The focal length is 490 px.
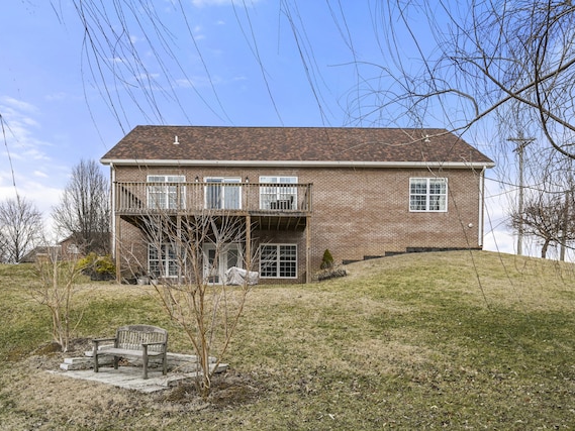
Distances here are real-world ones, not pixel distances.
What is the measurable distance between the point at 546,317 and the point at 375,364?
5.87 metres

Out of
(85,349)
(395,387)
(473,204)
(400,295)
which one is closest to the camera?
(395,387)

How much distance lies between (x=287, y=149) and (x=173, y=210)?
876 centimetres

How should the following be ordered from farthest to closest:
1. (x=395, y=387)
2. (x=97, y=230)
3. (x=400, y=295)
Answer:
(x=97, y=230) → (x=400, y=295) → (x=395, y=387)

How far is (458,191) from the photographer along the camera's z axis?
67.2 ft

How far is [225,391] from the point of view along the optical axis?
7.33m

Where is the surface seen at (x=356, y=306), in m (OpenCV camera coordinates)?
(1.86, 2.46, 13.30)

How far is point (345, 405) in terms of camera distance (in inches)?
276

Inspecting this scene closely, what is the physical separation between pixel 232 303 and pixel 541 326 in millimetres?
7669

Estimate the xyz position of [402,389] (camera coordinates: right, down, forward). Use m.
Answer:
(1.82, 2.74, 7.76)

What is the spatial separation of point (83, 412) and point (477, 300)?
10847 mm

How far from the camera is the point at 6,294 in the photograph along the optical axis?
15.8 metres

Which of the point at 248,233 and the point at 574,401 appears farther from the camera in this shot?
the point at 248,233

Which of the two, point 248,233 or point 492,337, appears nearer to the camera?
point 492,337

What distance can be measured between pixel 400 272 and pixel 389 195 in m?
4.64

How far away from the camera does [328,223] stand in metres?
20.9

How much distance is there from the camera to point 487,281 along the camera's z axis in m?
15.9

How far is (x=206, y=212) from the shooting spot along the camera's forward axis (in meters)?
11.2

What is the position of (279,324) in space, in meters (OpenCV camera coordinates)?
(-0.19, 2.59, 11.65)

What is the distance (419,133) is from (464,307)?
403 inches

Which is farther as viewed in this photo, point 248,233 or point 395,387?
point 248,233

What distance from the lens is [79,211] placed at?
34614 mm

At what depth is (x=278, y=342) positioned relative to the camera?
10.3 meters
